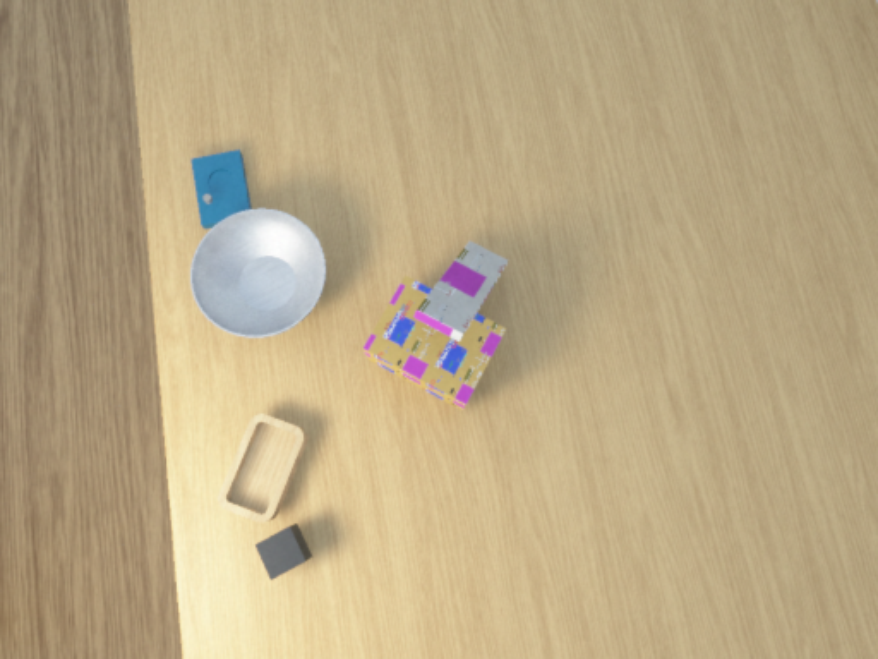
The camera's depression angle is 77 degrees.
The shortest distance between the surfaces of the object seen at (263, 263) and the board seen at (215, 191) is 2.0 cm.
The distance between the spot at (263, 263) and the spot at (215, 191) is 10.0 cm.
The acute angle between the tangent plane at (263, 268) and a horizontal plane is 0 degrees.
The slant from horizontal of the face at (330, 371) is 0 degrees.
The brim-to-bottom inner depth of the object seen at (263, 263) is 4.0 cm.
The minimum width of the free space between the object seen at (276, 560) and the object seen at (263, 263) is 19.0 cm.
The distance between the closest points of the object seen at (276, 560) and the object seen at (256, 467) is 1.5 cm.
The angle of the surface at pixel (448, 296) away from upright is 50 degrees.
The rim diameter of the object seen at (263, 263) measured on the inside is 13.7 cm.
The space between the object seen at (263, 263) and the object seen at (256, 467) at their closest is 7.8 cm.
